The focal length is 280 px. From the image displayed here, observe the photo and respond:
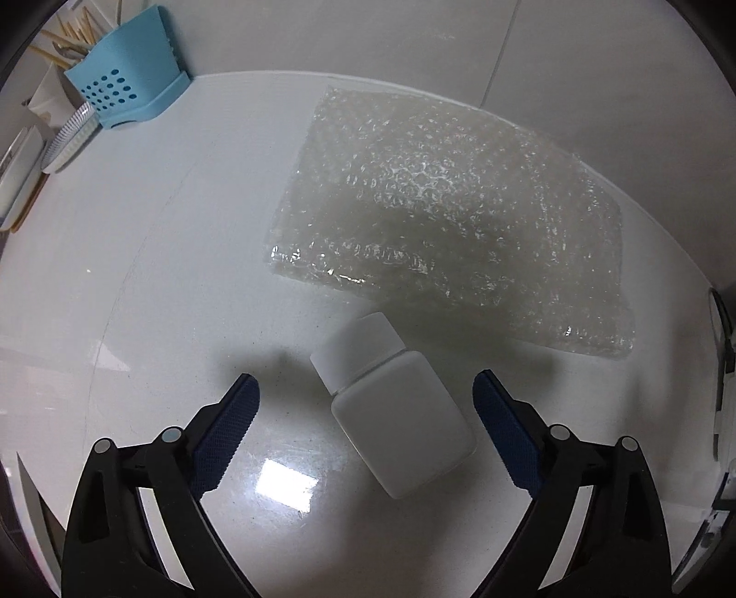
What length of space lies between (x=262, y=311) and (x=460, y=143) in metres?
0.175

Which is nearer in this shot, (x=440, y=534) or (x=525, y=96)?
(x=440, y=534)

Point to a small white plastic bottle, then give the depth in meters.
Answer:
(391, 410), 0.095 meters

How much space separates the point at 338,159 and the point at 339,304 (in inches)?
3.83

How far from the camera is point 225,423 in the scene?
8.1cm

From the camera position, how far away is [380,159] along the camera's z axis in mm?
169

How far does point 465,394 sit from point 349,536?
0.101m

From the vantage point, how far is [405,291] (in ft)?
0.482

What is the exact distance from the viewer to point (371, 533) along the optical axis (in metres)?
0.115

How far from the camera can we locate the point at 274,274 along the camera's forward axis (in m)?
0.150

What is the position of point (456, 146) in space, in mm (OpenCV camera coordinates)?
(65, -112, 173)

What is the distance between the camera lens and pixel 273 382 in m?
0.136

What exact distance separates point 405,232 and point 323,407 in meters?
0.103

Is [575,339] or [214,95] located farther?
[214,95]

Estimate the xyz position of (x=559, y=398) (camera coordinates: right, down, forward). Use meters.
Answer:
(0.115, 0.057, 0.132)

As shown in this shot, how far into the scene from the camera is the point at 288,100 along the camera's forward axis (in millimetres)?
189

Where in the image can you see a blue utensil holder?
(124, 78)

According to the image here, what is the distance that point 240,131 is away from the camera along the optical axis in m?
0.180

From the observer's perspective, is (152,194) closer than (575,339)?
No
